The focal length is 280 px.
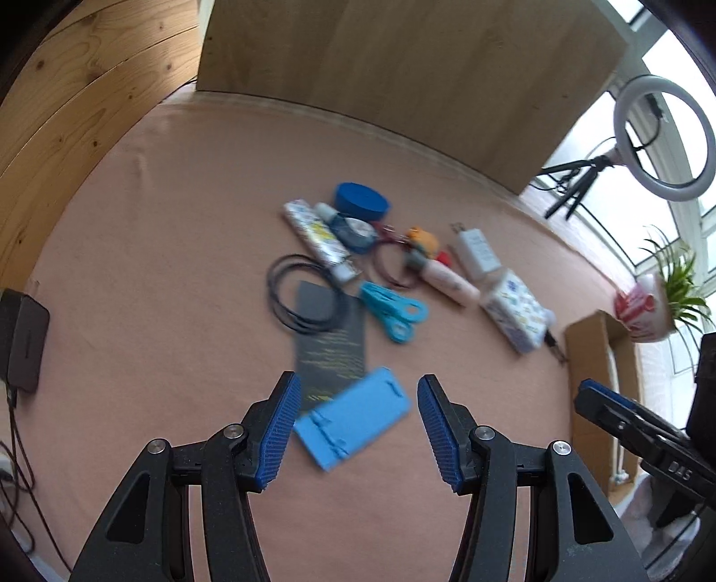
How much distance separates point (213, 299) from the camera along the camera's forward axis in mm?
163

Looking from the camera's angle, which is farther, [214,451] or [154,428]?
[154,428]

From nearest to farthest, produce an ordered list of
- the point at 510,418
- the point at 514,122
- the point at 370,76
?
the point at 510,418, the point at 370,76, the point at 514,122

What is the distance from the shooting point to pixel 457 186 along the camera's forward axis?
12.56 inches

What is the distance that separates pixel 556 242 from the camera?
1.266 ft

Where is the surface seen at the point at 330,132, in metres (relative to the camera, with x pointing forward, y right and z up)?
(0.278, -0.033, 0.199)

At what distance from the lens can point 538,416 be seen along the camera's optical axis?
221 millimetres

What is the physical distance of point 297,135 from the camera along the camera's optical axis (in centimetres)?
25.7

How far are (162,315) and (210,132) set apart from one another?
20.4 centimetres

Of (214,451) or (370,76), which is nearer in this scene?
(214,451)

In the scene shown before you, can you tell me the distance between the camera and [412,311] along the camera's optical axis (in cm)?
20.3

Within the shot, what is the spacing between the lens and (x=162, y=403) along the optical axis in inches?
4.96

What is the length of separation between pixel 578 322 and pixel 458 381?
216mm

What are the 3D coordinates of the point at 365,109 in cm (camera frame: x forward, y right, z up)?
(29.9, 0.9, 25.6)

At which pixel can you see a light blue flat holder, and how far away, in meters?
(354, 423), 0.159 meters

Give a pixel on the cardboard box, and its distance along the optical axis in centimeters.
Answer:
(588,352), 24.4 centimeters

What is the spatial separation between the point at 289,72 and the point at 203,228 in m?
0.248

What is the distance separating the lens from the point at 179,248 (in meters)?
0.166

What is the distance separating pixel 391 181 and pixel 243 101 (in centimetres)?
22.2
